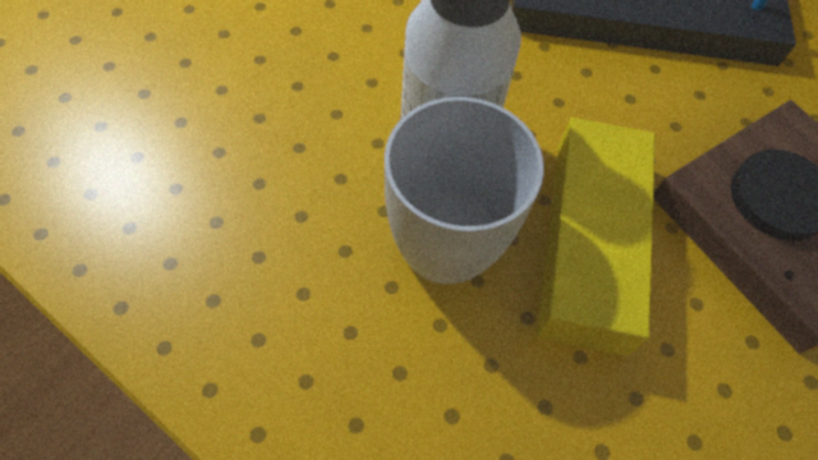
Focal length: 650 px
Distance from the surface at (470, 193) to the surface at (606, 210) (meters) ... 0.059
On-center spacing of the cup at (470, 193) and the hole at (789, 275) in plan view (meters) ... 0.146
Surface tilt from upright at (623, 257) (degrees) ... 90
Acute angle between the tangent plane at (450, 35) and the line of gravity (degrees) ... 26
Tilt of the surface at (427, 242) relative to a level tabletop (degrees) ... 88
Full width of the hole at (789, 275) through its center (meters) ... 0.005
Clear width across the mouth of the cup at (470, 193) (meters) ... 0.055
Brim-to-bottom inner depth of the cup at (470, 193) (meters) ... 0.058
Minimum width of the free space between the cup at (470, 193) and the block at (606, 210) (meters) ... 0.018
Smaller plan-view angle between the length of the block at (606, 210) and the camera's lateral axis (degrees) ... 79
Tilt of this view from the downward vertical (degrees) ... 28
